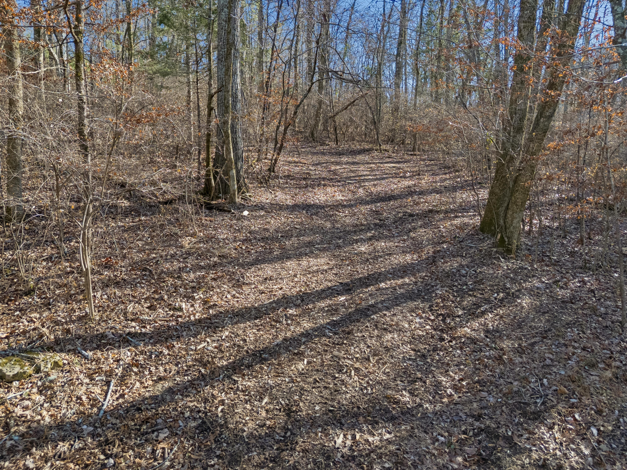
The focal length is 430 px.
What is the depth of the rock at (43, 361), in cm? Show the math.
Edges: (27, 358), (62, 359)
Actual size ≈ 33.0 cm
Size in pixels = √((62 − 27)² + (359 − 358)²) = 35 px
Depth = focal length × actual size ÷ size in pixels = 430 × 33.0 ÷ 35 = 405.4 cm
